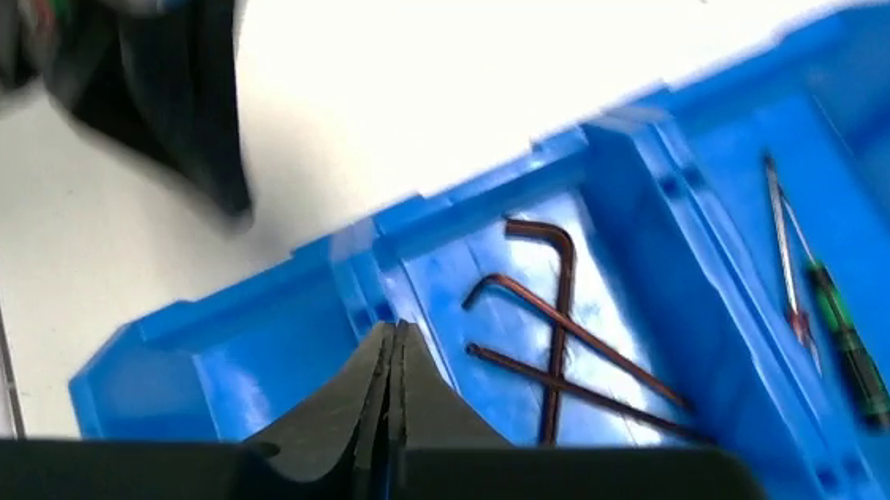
Q: If detections are sorted by top-left-origin y in descending order, which comes first, the thin hex key at (494, 279) or the green-handled screwdriver at (868, 390)?
A: the green-handled screwdriver
Q: From the camera's viewpoint, would 'go left of the green-handled screwdriver at (868, 390)' be a good hint for finding the thin hex key at (494, 279)?
A: yes
Q: When the wrist drifts left in the image from above the green-handled screwdriver at (868, 390), is it going away from or toward the thin hex key at (494, 279)?
A: toward
